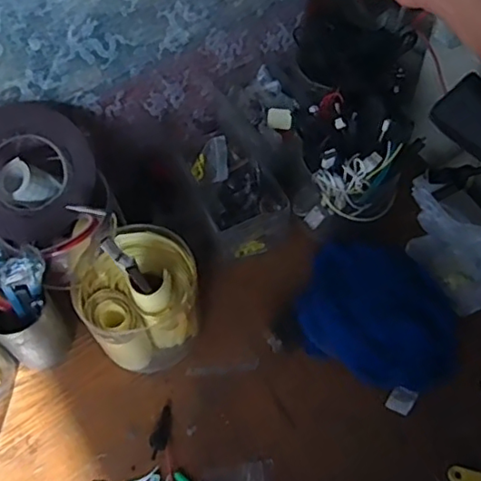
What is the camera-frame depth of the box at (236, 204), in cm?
73.1
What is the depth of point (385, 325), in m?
0.647
